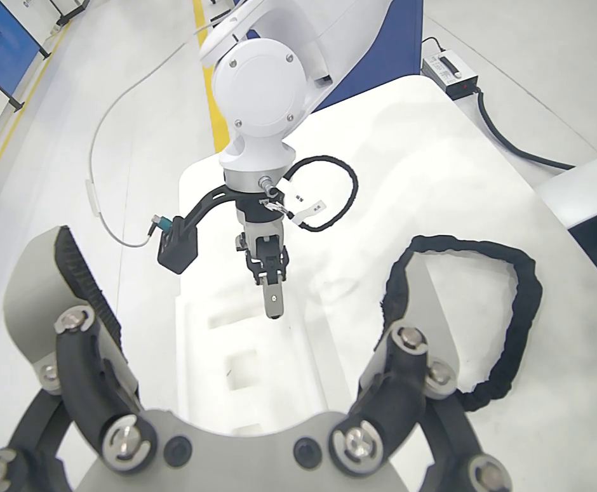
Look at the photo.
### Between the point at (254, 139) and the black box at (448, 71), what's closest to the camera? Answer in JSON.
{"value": "point at (254, 139)"}

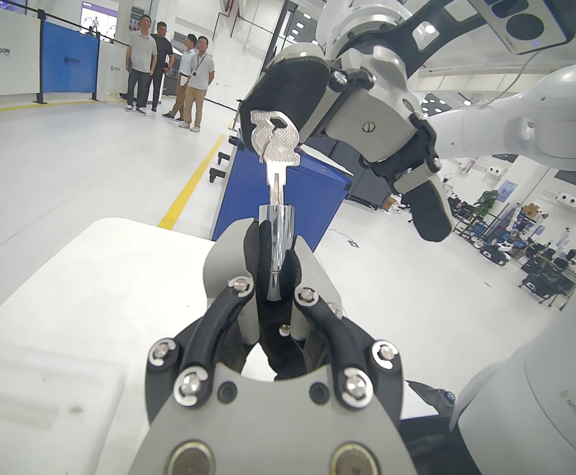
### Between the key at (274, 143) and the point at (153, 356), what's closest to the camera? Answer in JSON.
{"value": "point at (153, 356)"}

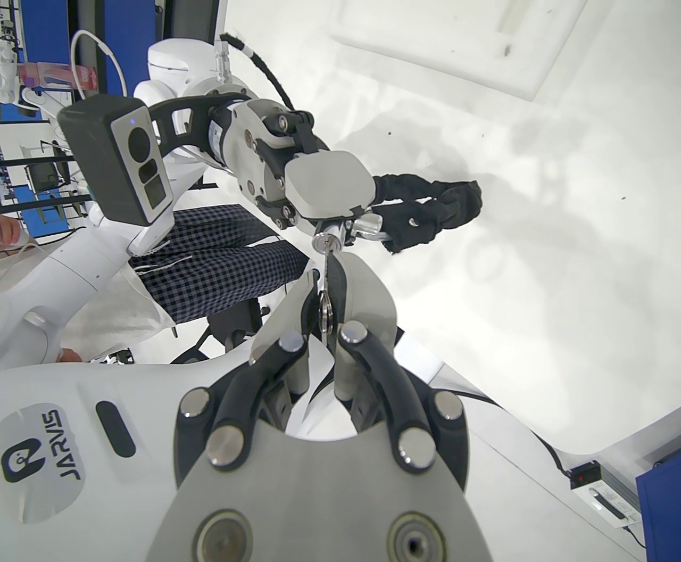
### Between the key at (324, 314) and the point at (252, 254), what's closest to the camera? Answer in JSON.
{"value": "key at (324, 314)"}

